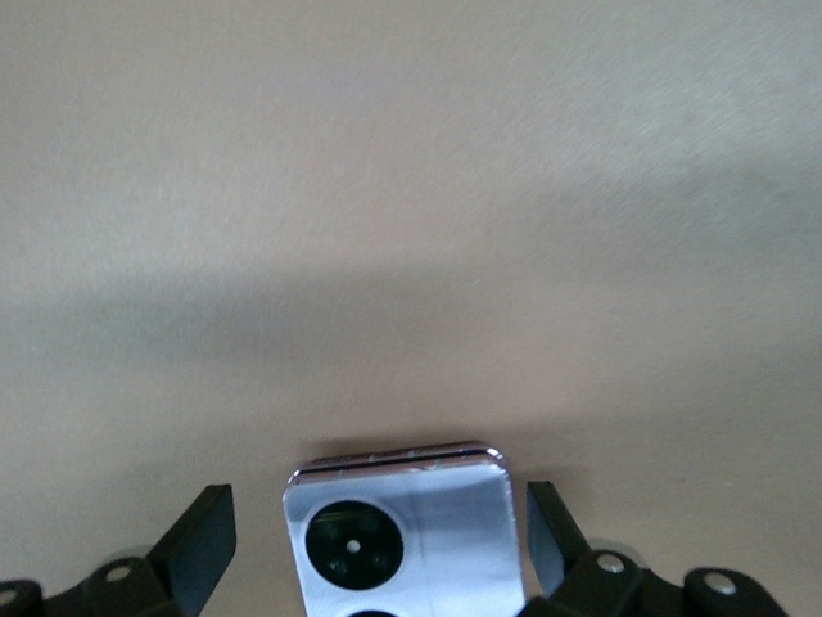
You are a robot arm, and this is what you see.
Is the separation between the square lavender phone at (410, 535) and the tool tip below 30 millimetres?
yes
